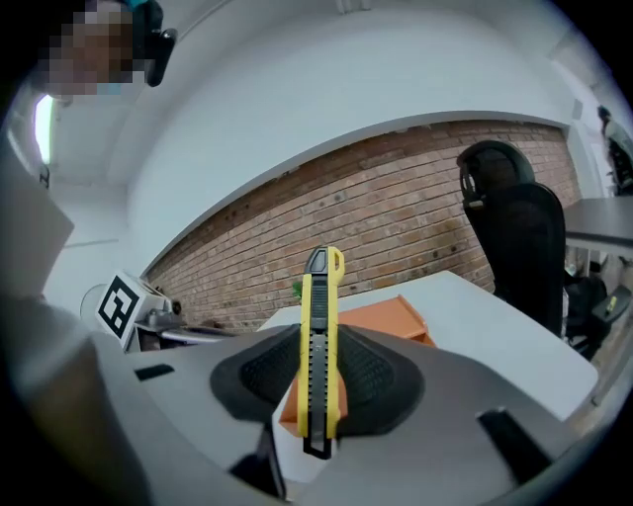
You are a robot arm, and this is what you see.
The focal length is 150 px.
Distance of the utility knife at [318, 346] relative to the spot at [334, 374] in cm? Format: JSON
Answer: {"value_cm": 2.7}
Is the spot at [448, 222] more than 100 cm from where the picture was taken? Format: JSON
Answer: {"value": false}
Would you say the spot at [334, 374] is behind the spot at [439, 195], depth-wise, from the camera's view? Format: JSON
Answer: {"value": false}
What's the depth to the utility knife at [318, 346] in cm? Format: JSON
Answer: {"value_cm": 10.5}
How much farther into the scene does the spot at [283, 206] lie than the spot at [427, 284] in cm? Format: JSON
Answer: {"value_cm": 32.2}
